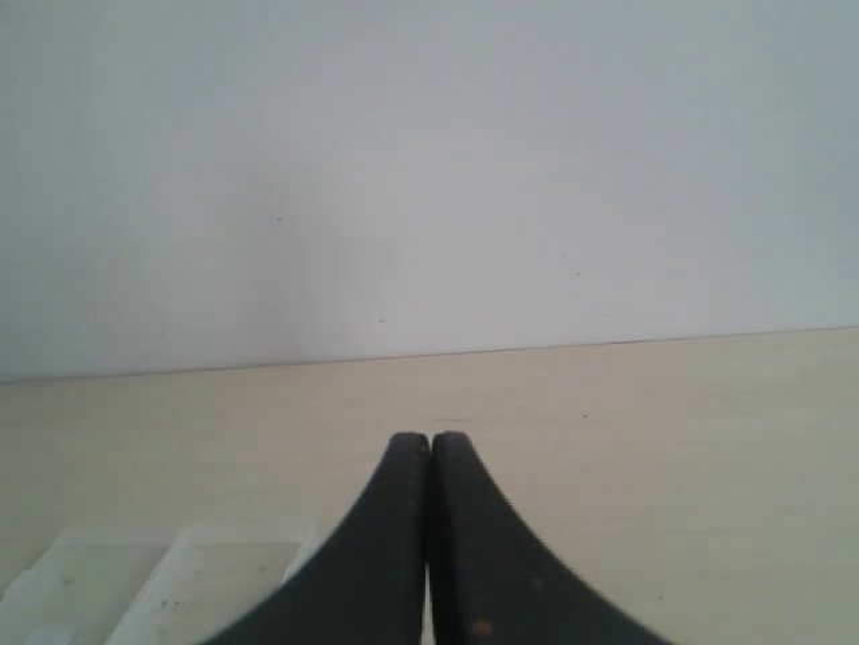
How far are the gripper fingertips from the case located at (x=161, y=578)? Tell me briefly. The straight-line distance between the gripper tips and the case located at (x=161, y=578) is 0.386 m.
